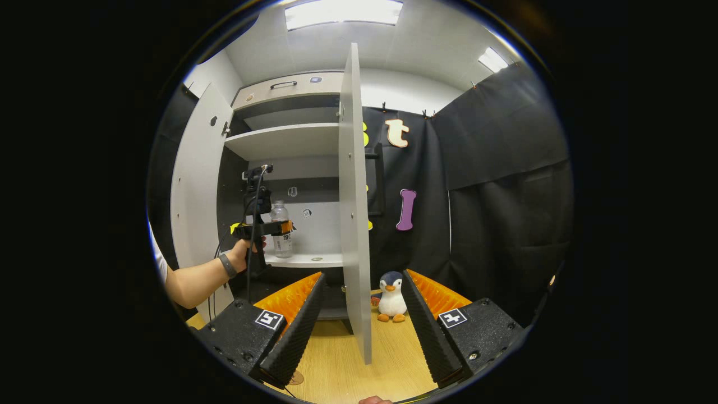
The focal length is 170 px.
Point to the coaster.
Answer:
(295, 377)

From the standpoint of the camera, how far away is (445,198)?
3.665 feet

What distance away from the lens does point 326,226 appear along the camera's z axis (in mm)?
760

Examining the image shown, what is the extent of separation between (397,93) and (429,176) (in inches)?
36.81

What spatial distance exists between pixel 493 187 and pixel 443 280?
2.900ft

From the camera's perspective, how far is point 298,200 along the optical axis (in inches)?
29.17

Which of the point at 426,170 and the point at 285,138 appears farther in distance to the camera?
the point at 426,170

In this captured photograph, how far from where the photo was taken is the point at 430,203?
3.628 ft

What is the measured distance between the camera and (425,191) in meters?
1.098

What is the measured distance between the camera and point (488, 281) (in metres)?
0.741

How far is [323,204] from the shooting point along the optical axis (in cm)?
75.4

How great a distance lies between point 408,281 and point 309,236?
2.230 feet

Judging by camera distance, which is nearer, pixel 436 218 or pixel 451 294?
pixel 451 294

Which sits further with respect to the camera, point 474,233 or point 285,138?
point 474,233

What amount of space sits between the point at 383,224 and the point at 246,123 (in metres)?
1.031

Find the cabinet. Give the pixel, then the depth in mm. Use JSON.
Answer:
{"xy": [291, 140], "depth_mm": 539}

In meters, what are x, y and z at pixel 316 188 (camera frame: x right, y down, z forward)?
(-0.196, -0.140, 0.749)

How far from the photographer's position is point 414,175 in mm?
1077

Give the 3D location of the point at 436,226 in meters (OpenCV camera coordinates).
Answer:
(0.549, 0.088, 1.117)
